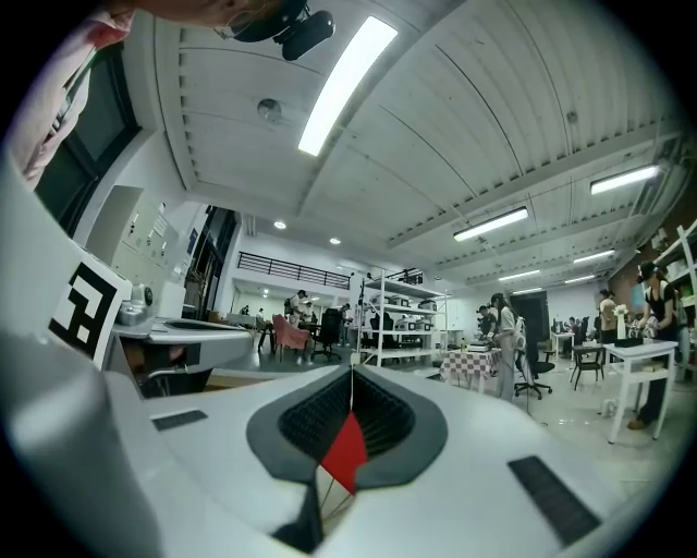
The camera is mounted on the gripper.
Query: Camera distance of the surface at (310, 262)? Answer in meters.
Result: Roughly 6.605 m.
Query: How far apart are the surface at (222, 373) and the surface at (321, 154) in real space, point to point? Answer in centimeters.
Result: They're about 291.2 cm apart.
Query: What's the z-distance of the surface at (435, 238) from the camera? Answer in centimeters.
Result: That's 308.6 cm.
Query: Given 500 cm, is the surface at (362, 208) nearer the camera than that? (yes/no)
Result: yes
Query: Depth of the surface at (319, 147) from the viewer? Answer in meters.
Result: It's roughly 1.183 m from the lens.
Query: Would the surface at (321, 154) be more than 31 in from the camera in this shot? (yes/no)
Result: yes
